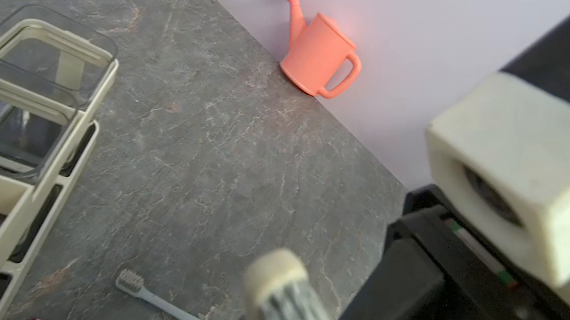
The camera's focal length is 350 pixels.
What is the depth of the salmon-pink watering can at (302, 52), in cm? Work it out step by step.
True span: about 12.5 cm
Endpoints: (283, 71), (334, 21)
Apparent span = sqrt((334 - 283)^2 + (71 - 21)^2) = 71 px
Distance = focal length * true span / apparent span = 350 * 12.5 / 71 = 61.6 cm
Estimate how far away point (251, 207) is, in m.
0.41
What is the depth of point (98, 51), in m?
0.30
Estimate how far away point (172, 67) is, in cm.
51.1
